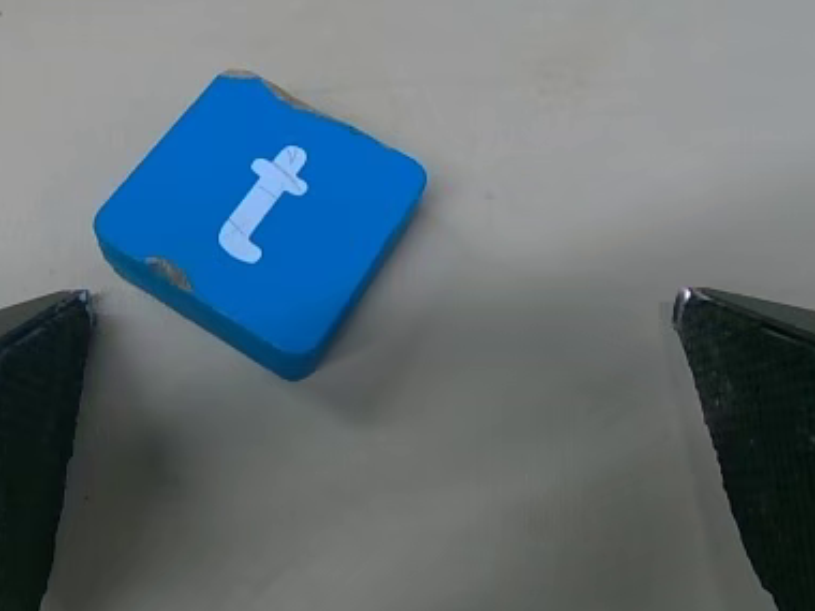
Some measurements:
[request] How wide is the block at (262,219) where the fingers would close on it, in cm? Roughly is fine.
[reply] Roughly 3 centimetres.
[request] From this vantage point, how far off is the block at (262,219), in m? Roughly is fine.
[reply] Around 0.10 metres.
